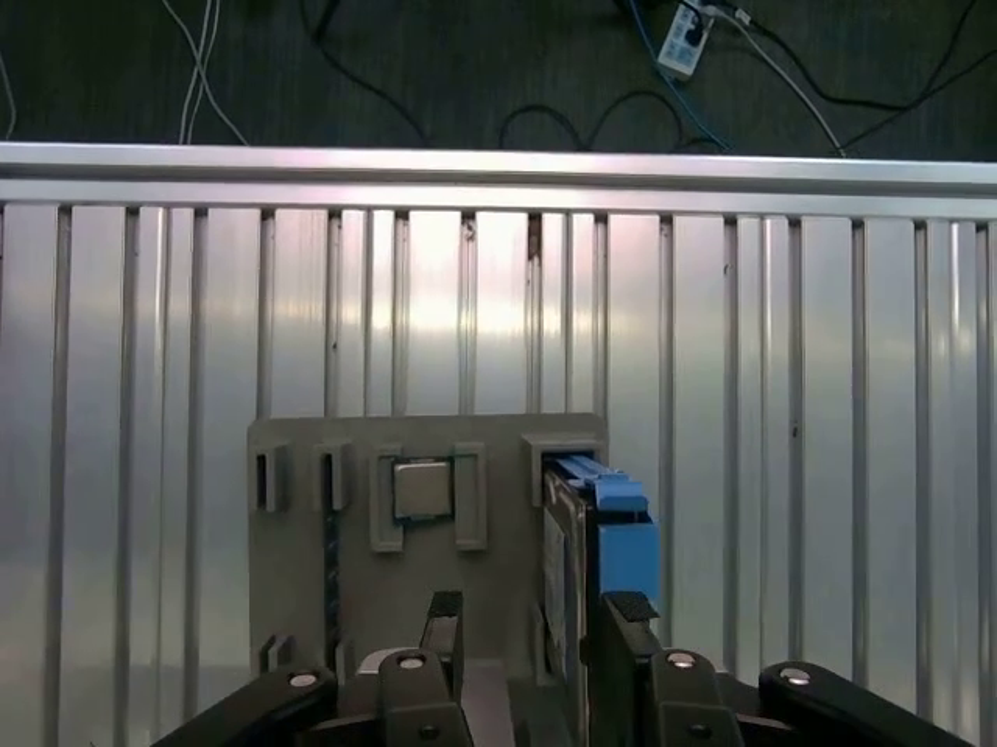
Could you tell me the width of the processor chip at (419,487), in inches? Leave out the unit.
1.2
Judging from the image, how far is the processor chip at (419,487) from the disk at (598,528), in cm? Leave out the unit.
16.0
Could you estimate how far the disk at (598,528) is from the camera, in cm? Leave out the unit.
20.8
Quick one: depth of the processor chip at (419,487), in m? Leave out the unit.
0.348
